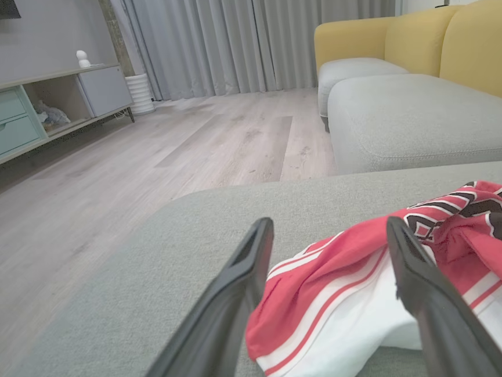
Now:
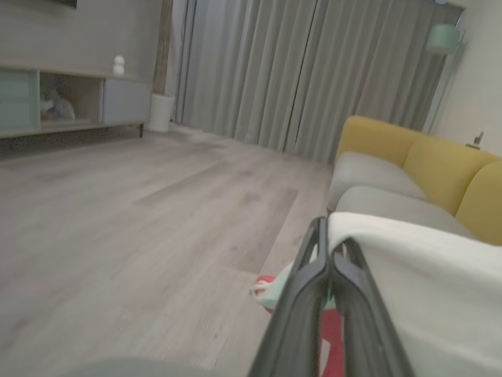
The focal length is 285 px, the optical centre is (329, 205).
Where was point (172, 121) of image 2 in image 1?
[153, 99]
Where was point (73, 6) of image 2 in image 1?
[17, 15]
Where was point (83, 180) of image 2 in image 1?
[106, 165]
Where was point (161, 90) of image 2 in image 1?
[130, 71]
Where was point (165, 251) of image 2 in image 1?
[197, 188]
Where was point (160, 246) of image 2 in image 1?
[192, 186]
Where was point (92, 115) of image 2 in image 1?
[83, 114]
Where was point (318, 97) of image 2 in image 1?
[280, 21]
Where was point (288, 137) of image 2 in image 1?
[266, 74]
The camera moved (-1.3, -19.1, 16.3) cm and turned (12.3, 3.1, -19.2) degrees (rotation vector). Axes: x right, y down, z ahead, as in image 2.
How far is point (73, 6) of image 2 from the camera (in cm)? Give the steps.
Same point in image 1: (17, 15)
Lens distortion: too large to triangulate
Depth by eye ≈ 171.6 cm
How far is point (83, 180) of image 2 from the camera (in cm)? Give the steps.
Same point in image 1: (106, 165)
Lens distortion: too large to triangulate
Depth by eye ≈ 144.1 cm
